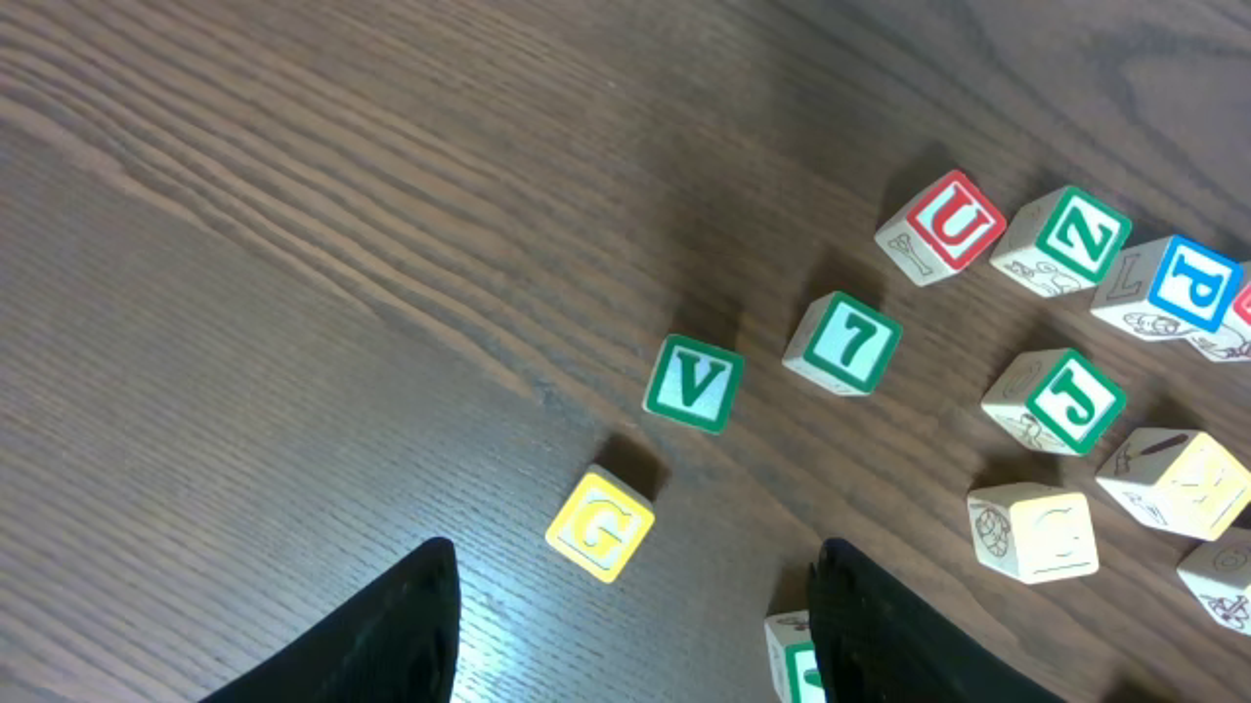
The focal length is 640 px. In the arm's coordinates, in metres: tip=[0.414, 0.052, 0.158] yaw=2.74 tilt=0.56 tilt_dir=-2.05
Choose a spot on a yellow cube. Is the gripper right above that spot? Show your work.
Yellow cube: at (606, 518)
Going straight down, the gripper lands at: (609, 483)
Error right in the picture ≈ 0.000 m
Error up in the picture ≈ -0.012 m
Picture right, in the arm's axes = (cos(yaw), sin(yaw)) = (cos(2.74), sin(2.74)) = (-0.920, 0.391)
Picture up, in the arm's axes = (-sin(yaw), cos(yaw)) = (-0.391, -0.920)
Move = error right × picture right + error up × picture up = 0.000 × (-0.920, 0.391) + (-0.012) × (-0.391, -0.920) = (0.005, 0.011) m
New position = tip + move = (0.414, 0.052) + (0.005, 0.011) = (0.419, 0.063) m
Length of the move = √(0.005² + 0.011²) = 0.012 m
Lined up (within 0.02 m)? 0.012 < 0.02, so yes
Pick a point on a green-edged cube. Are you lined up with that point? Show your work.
Green-edged cube: at (696, 372)
Going straight down, the gripper lands at: (609, 483)
Error right in the picture ≈ 0.031 m
Error up in the picture ≈ 0.042 m
Picture right, in the arm's axes = (cos(yaw), sin(yaw)) = (cos(2.74), sin(2.74)) = (-0.920, 0.391)
Picture up, in the arm's axes = (-sin(yaw), cos(yaw)) = (-0.391, -0.920)
Move = error right × picture right + error up × picture up = 0.031 × (-0.920, 0.391) + 0.042 × (-0.391, -0.920) = (-0.045, -0.027) m
New position = tip + move = (0.414, 0.052) + (-0.045, -0.027) = (0.369, 0.025) m
Length of the move = √((-0.045)² + (-0.027)²) = 0.052 m
Lined up (within 0.02 m)? 0.052 ≥ 0.02, so no
